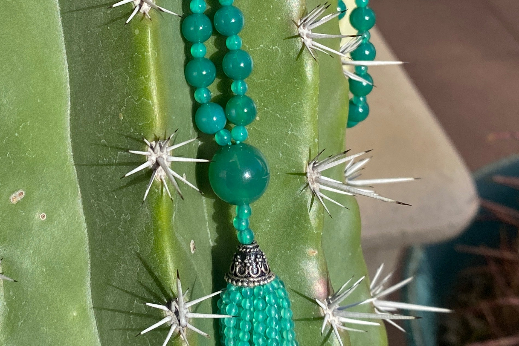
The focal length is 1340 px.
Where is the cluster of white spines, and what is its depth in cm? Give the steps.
Location: (347, 181)
Edges: (305, 176), (412, 181)
Apparent size = √((412 - 305)² + (181 - 176)²) = 107 px
Actual size ≈ 3.1 cm
Depth = focal length × actual size / apparent size = 1340 × 3.1 / 107 = 38.8 cm
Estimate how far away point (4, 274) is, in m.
0.354
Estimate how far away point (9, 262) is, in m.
0.356
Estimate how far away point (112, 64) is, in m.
0.353
